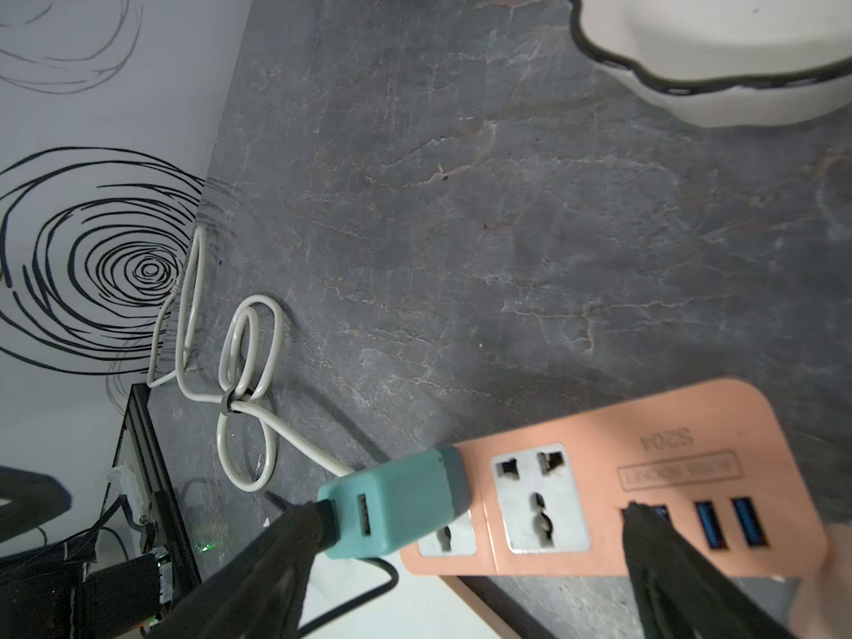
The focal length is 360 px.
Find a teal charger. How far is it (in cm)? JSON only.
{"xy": [394, 502], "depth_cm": 12.2}
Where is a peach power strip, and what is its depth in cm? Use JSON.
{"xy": [689, 451], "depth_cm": 10.8}
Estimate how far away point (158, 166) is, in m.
0.488
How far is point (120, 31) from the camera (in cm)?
41.9
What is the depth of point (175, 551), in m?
0.397
